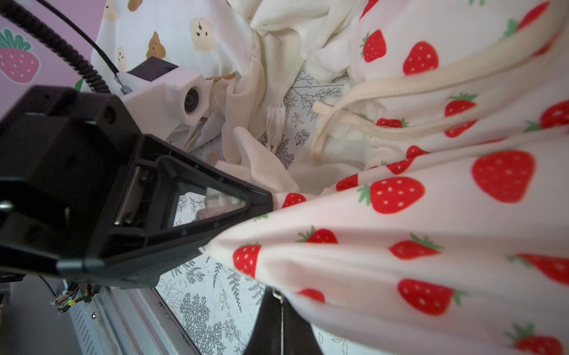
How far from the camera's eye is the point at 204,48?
0.779ft

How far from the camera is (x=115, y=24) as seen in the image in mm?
286

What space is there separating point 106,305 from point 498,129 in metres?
0.47

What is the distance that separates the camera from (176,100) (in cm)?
13.7

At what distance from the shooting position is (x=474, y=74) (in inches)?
3.66

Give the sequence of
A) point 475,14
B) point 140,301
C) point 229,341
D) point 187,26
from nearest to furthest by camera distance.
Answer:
point 475,14 → point 229,341 → point 187,26 → point 140,301

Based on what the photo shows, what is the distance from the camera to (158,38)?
0.26 meters

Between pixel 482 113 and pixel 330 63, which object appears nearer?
pixel 482 113

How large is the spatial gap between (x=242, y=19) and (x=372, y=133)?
194 mm

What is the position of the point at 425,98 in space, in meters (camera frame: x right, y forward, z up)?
(0.085, 0.117, 0.042)

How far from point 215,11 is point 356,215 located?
0.851 feet

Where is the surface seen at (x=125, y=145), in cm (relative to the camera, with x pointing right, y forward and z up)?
(-7.5, 9.6, 1.3)

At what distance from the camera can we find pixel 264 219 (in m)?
0.09

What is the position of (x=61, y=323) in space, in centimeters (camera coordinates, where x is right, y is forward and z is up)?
(-37.9, 34.2, -23.9)

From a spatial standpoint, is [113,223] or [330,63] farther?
[330,63]

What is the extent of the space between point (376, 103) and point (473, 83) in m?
0.06

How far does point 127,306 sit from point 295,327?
0.33 m

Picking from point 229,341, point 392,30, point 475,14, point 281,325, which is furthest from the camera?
point 229,341

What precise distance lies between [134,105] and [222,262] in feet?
0.34

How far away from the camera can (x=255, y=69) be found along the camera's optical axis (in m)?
0.23

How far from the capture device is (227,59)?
233 millimetres

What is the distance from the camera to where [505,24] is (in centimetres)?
8.0
